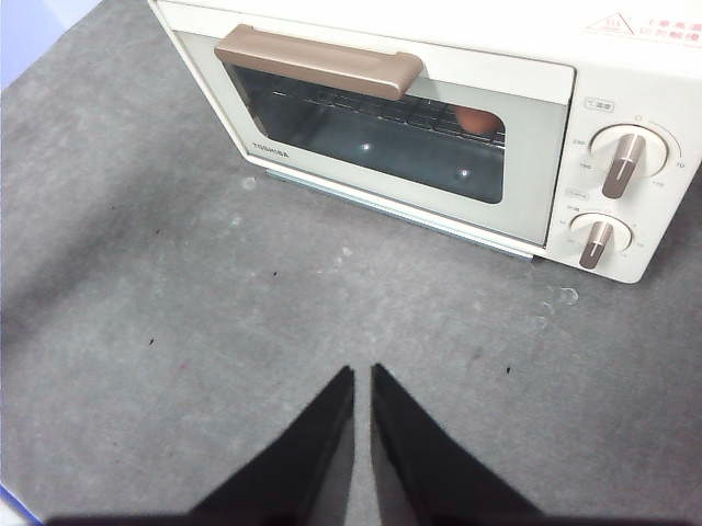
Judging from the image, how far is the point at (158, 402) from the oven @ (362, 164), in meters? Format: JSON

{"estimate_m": 0.257}

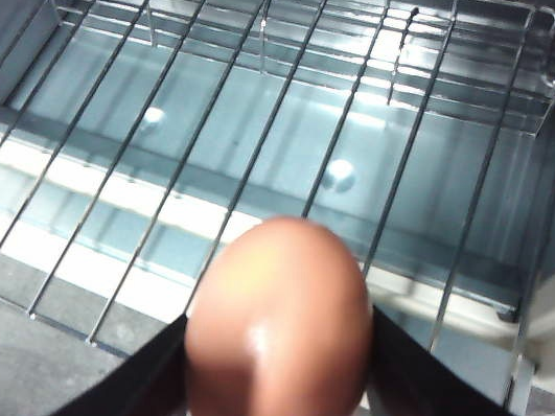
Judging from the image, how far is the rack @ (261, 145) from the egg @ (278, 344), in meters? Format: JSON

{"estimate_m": 0.136}

